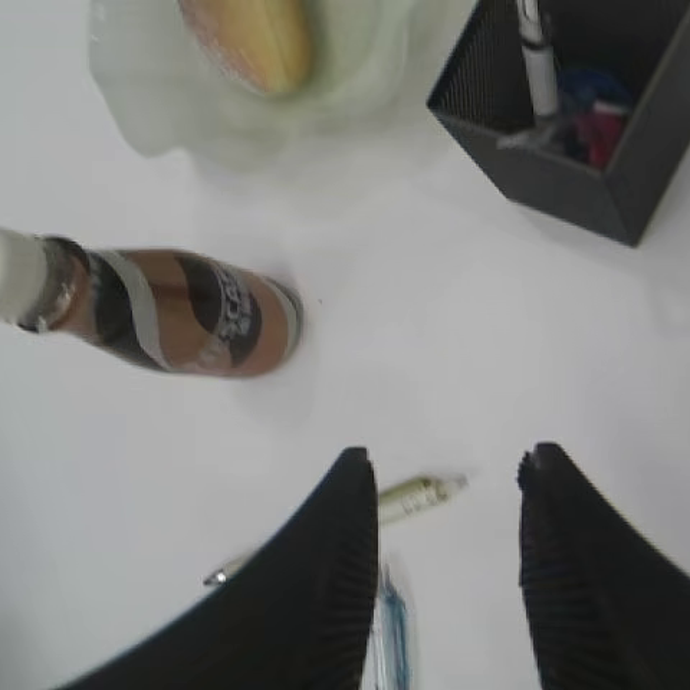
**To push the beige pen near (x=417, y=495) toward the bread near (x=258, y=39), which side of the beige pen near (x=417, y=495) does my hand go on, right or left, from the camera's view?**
right

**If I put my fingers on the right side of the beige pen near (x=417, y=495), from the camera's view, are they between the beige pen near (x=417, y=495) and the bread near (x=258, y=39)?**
no

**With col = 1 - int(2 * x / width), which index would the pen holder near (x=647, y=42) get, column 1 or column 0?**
column 0

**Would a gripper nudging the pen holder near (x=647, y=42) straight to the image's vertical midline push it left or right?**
left

